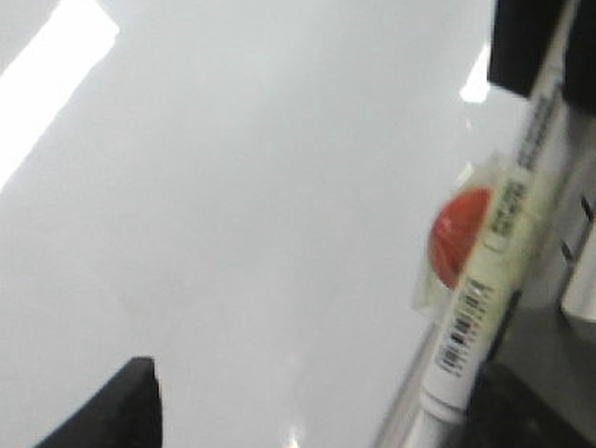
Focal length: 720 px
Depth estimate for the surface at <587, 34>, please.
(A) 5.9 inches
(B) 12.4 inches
(A)
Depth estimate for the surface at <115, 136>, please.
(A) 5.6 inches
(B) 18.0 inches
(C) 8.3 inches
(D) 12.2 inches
(D)
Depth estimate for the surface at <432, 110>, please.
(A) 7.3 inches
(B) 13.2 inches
(B)
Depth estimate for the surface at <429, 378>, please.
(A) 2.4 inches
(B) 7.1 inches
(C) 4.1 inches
(B)
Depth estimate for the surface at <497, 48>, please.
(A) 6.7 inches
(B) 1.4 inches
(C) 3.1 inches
(A)
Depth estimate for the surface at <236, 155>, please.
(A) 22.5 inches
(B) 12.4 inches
(B)
